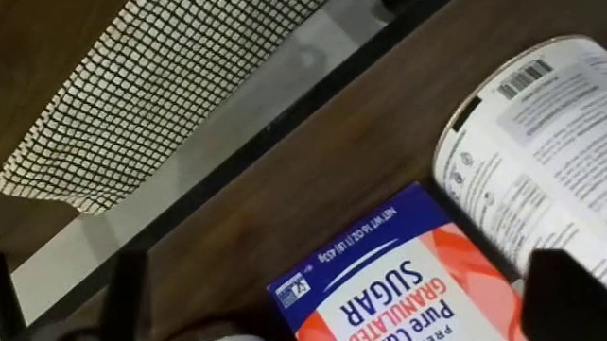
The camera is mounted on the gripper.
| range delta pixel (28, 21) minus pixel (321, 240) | 0.221 meters |
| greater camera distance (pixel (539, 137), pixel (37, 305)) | pixel (37, 305) |
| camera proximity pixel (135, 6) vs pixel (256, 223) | pixel (256, 223) |
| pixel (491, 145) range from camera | 0.329 meters |
